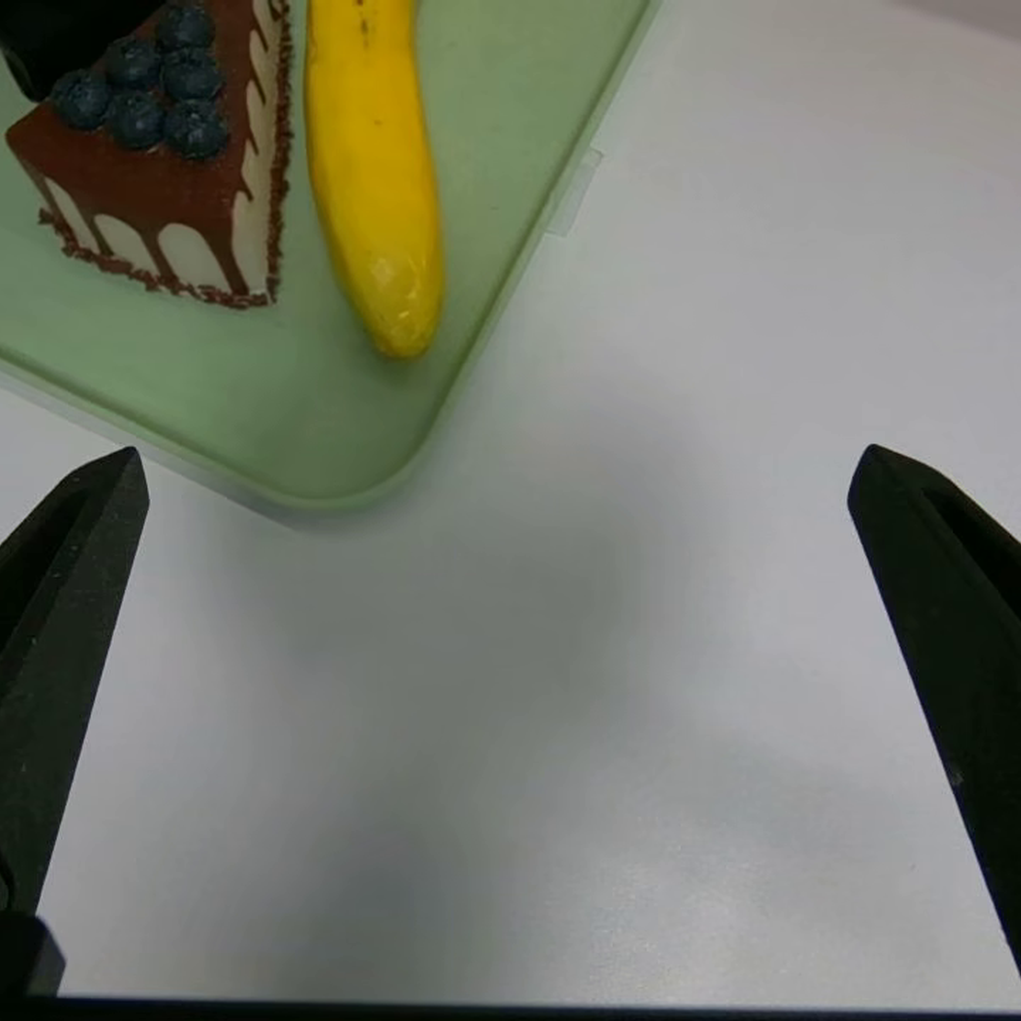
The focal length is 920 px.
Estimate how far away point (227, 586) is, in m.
0.255
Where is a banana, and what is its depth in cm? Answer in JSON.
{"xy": [367, 129], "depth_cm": 24.1}
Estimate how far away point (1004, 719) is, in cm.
8.3
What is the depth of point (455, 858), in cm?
23.4
